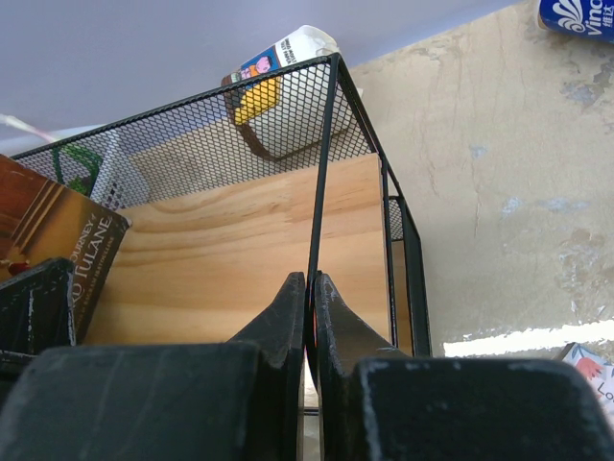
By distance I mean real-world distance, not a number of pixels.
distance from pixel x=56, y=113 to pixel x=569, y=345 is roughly 68.2 cm
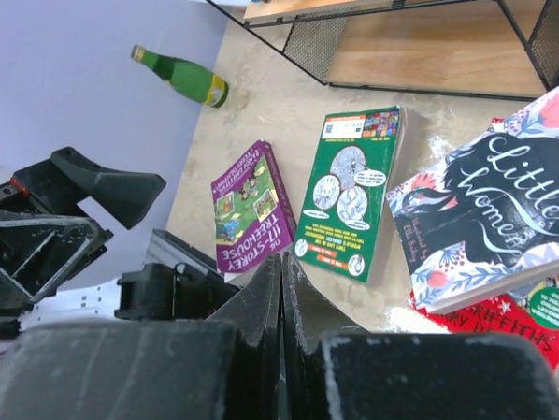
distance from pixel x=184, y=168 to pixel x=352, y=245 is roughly 51.9 cm
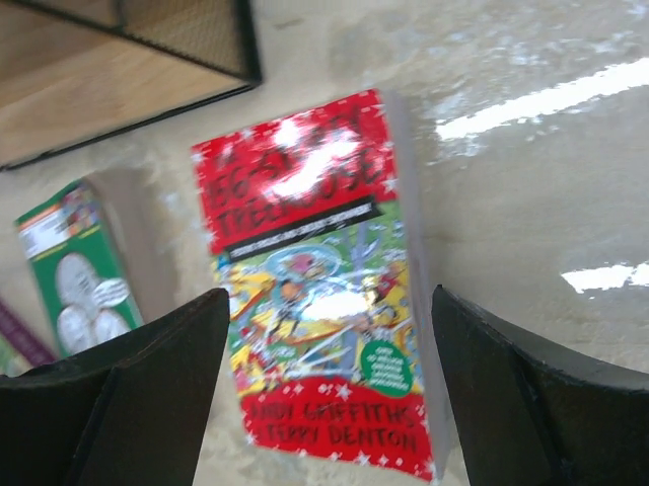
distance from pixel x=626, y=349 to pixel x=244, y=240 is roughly 19.8 cm
